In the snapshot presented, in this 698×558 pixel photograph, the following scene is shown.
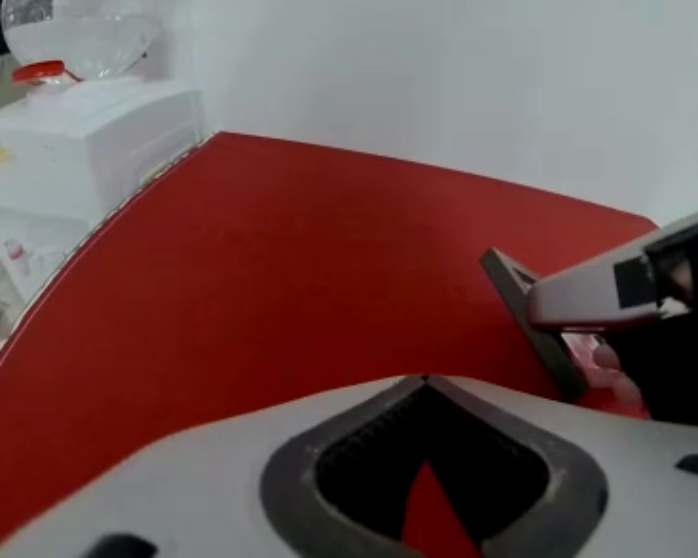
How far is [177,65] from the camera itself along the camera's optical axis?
41.1 centimetres

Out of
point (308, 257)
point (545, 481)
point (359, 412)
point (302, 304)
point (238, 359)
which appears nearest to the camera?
point (545, 481)

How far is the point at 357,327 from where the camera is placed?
0.22 metres

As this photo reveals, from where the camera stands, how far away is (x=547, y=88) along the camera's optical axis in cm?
39.6

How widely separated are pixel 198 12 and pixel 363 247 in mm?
495

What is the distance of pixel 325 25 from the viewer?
36.9 cm

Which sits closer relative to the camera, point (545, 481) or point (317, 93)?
point (545, 481)

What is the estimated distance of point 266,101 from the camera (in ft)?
1.50

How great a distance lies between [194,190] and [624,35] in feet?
2.76

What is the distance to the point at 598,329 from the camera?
8.9 cm

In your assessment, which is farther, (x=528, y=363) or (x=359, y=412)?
(x=528, y=363)

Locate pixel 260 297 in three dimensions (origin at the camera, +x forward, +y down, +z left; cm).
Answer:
(23.1, 1.5, 6.9)

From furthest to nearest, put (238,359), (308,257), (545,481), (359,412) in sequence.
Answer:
1. (308,257)
2. (238,359)
3. (359,412)
4. (545,481)

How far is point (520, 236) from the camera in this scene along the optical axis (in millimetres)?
357

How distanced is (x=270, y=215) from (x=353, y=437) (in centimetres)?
27.9

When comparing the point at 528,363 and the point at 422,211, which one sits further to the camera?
the point at 422,211

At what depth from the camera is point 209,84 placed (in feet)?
1.43

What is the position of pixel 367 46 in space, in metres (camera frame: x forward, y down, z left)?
(0.388, -0.384, -0.011)

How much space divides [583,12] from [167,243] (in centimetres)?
75.8

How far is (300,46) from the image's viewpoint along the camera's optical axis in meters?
0.39

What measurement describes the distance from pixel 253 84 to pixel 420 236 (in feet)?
1.32

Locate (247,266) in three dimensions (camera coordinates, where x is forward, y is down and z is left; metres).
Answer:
(0.253, -0.010, 0.088)
